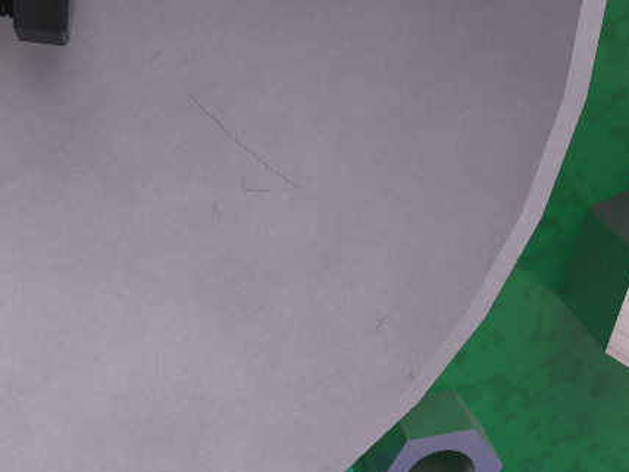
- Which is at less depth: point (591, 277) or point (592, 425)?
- Going with point (591, 277).
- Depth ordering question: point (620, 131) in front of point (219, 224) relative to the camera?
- No
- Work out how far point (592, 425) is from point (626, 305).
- roughly 5.7cm
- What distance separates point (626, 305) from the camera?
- 15.2cm from the camera.
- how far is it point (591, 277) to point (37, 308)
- Straight line: 10.9cm.
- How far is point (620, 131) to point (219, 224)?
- Close to 8.3cm.
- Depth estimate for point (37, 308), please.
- Somewhere near 13.9cm.
